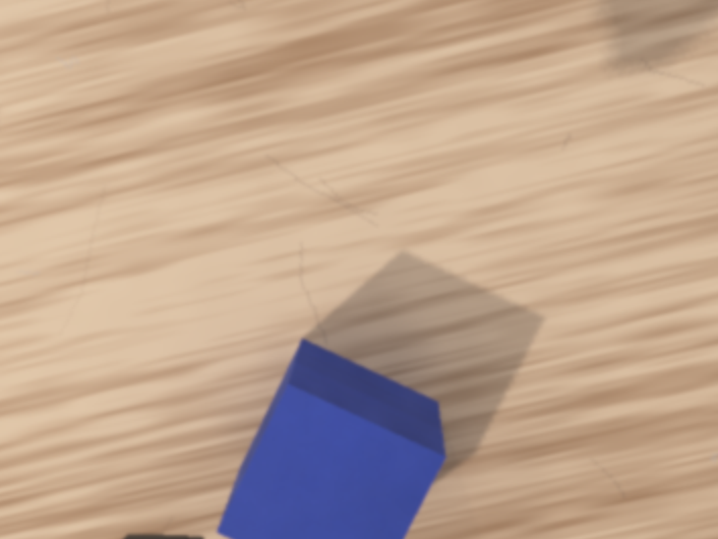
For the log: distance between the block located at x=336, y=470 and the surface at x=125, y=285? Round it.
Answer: That's roughly 8 cm.
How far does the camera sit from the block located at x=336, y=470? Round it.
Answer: The depth is 24 cm.
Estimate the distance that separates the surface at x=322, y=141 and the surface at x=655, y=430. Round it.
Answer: About 11 cm apart.
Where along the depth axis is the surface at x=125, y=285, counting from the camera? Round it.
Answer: Estimated at 28 cm.
